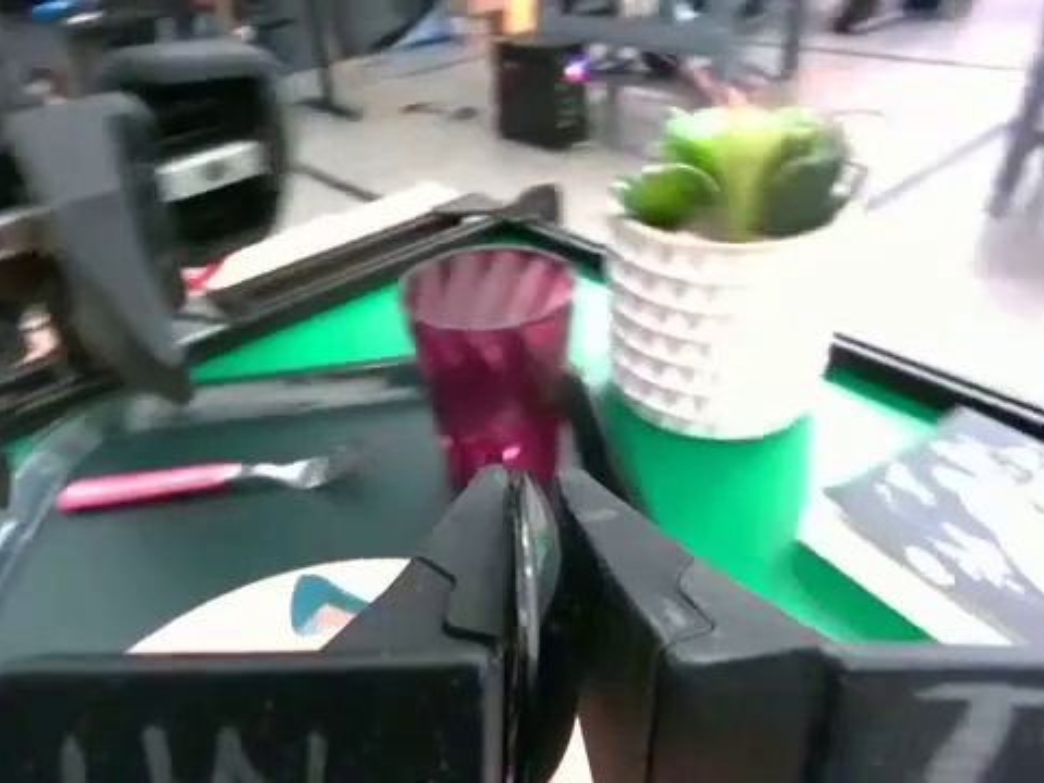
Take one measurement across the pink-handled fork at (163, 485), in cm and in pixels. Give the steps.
Real size ≈ 17.0 cm
Edges: (56, 496), (351, 466)
Size in pixels = √((351 − 56)² + (496 − 466)²) = 297 px
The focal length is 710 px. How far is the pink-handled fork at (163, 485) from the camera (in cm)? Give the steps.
Distance = focal length × real size / size in pixels = 710 × 17.0 / 297 = 40.6 cm
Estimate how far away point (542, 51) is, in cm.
316.0
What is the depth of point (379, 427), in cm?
44.3
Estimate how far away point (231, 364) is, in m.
0.52
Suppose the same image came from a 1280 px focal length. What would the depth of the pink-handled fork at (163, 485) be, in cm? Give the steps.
Distance = focal length × real size / size in pixels = 1280 × 17.0 / 297 = 73.3 cm
